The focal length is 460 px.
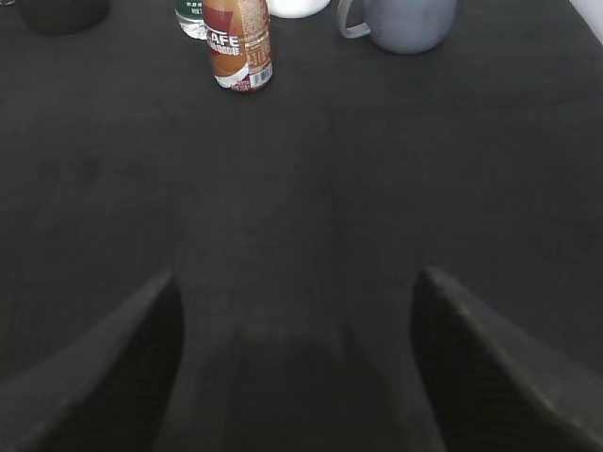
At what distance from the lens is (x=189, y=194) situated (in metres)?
0.311

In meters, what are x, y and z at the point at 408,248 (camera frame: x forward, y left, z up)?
(0.277, -0.063, -0.024)

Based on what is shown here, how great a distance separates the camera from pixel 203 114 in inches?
14.22

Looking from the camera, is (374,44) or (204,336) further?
(374,44)

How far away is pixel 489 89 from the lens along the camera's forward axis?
363 mm

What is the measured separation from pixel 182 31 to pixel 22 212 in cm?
22.5

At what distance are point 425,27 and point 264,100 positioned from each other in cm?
14.6

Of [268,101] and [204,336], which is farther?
[268,101]

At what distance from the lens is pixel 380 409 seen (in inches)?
8.71

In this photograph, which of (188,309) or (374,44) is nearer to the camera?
(188,309)

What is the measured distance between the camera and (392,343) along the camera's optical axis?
0.241 m

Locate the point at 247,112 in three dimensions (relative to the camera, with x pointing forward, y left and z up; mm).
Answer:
(360, 44, 75)

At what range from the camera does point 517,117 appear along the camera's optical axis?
1.121 ft

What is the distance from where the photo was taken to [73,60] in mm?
415

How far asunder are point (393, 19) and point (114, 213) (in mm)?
265

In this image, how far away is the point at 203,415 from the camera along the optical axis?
0.733 ft

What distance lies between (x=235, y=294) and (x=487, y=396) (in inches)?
7.76

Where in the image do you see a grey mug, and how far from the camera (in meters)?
(407, 21), 0.379 meters
